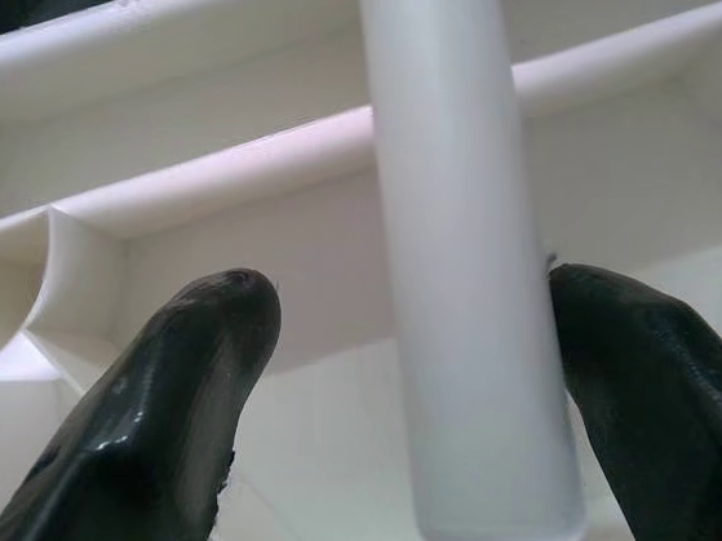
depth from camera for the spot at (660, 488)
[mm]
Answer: 67
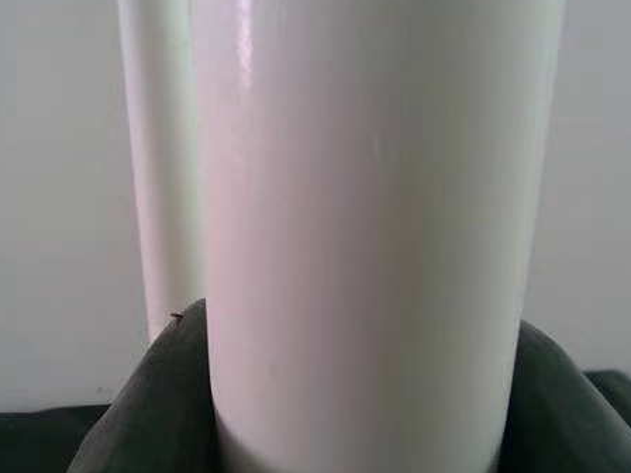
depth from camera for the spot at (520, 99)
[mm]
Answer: 59
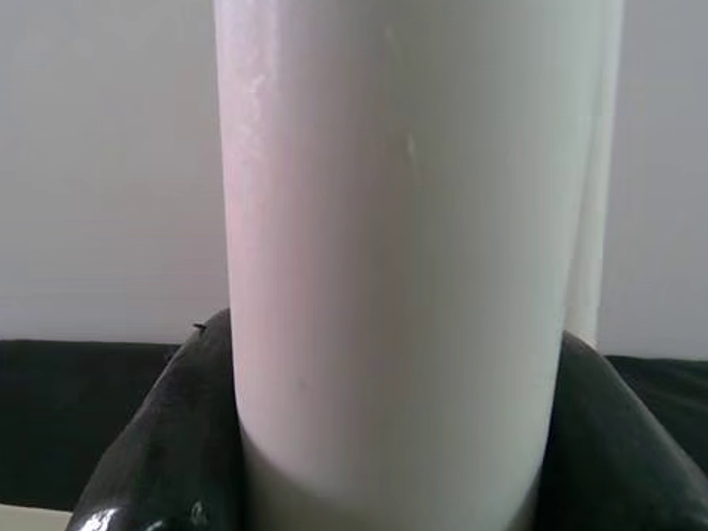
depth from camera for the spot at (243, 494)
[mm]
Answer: 66
